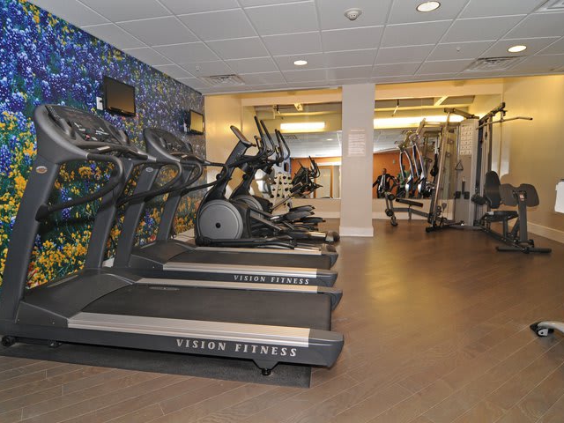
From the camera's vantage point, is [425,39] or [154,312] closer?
[154,312]

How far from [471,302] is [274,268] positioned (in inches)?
65.5

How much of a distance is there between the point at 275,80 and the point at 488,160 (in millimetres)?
4640

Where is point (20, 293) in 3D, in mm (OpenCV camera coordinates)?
(-1604, 506, 1998)

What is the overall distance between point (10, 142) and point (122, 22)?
4.91 ft

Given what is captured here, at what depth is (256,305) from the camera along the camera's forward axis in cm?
220

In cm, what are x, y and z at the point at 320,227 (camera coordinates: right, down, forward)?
(76, 33, 668)

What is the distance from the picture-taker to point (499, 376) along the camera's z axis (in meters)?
1.81

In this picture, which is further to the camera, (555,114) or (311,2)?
(555,114)

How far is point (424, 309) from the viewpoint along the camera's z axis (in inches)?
105

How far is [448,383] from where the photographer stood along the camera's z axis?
1.74 metres

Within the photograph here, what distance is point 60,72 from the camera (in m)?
2.98

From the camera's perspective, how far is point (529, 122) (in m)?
6.17

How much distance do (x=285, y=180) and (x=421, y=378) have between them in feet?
18.7

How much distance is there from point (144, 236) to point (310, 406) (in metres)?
3.37

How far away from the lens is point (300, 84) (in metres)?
5.37

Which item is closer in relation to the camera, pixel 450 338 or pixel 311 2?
pixel 450 338

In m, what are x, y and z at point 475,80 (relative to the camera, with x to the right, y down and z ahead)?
(3.96, -2.68, 6.94)

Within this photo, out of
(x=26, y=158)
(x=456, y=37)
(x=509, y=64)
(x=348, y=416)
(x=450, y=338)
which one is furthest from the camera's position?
(x=509, y=64)

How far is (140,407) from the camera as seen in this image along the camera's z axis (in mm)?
1545

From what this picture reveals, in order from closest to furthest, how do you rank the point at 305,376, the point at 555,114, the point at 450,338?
the point at 305,376 < the point at 450,338 < the point at 555,114

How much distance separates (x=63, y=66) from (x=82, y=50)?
14.0 inches

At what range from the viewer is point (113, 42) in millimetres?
3578
